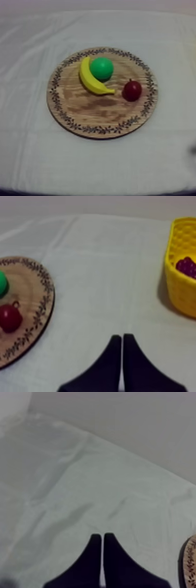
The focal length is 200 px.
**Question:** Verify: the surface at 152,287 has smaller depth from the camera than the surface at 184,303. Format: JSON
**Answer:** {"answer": false}

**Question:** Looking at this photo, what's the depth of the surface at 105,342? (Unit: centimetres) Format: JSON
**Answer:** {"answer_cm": 32.7}

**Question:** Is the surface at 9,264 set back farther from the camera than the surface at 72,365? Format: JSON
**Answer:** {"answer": true}

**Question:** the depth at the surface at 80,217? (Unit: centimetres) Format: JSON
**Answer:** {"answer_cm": 60.4}

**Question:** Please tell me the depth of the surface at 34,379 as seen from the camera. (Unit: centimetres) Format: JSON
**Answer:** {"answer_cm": 29.1}

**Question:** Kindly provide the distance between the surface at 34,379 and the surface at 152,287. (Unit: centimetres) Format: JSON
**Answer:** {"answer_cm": 28.2}

